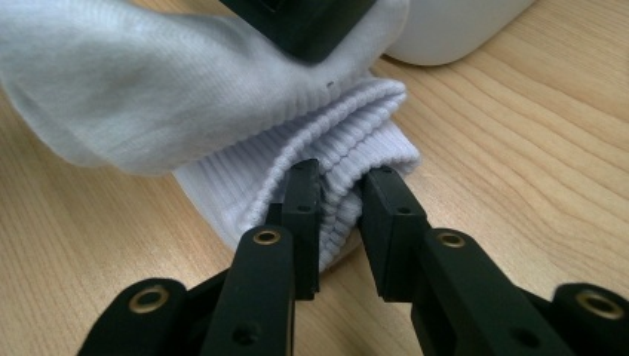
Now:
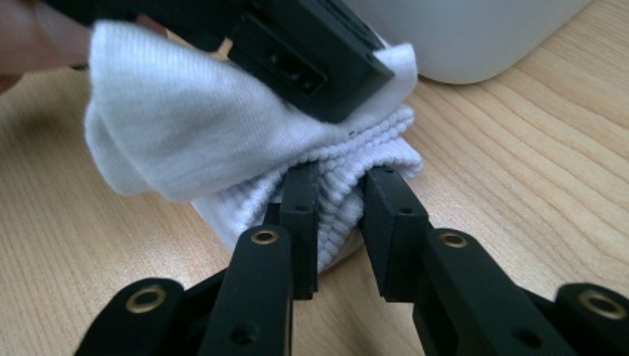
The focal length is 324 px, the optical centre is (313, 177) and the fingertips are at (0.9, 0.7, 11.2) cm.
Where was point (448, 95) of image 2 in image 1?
[420, 76]
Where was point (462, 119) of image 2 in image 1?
[433, 98]
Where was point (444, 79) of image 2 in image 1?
[415, 61]
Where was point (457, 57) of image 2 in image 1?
[425, 37]
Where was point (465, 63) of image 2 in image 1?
[432, 43]
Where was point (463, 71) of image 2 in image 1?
[433, 52]
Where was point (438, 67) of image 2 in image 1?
[409, 49]
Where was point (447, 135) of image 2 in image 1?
[420, 113]
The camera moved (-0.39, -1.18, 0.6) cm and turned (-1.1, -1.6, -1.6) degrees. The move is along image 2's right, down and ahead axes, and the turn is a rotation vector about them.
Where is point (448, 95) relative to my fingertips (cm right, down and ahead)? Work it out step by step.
In image 1: (420, 76)
Lens distortion: small
Without the rotation = (420, 76) rotated by (1.1, 1.6, 1.6) degrees = (434, 71)
Disparity in y = 71 - 95 = -24 px
Pixels from centre = 71 - 177 = -106 px
Depth = (focal length · move down - pixels from centre · move ahead) / disparity = (324 · (-1.18) - (-106) · 0.6) / (-24) = (-382.32 - (-63.6)) / (-24) = -318.72 / (-24) = 13.3 cm
Right of the camera = (x - centre x) · depth / focal length = (448 - 313) · 13.3 / 324 = 5.5 cm
Down from the camera = (y - centre y) · depth / focal length = (95 - 177) · 13.3 / 324 = -3.4 cm
From the fingertips = (right, down, depth) - fingertips = (5.5, -3.4, 13.3) - (0.9, 0.7, 11.2) = (4.6, -4.1, 2.1) cm
Between the fingers? no
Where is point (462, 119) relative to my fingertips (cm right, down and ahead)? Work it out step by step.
In image 1: (433, 98)
Lens distortion: small
Without the rotation = (433, 98) rotated by (1.1, 1.6, 1.6) degrees = (446, 94)
Disparity in y = 94 - 119 = -25 px
Pixels from centre = 94 - 177 = -83 px
Depth = (focal length · move down - pixels from centre · move ahead) / disparity = (324 · (-1.18) - (-83) · 0.6) / (-25) = (-382.32 - (-49.8)) / (-25) = -332.52 / (-25) = 13.3 cm
Right of the camera = (x - centre x) · depth / focal length = (462 - 313) · 13.3 / 324 = 6.1 cm
Down from the camera = (y - centre y) · depth / focal length = (119 - 177) · 13.3 / 324 = -2.4 cm
From the fingertips = (right, down, depth) - fingertips = (6.1, -2.4, 13.3) - (0.9, 0.7, 11.2) = (5.2, -3.1, 2.1) cm
Between the fingers? no
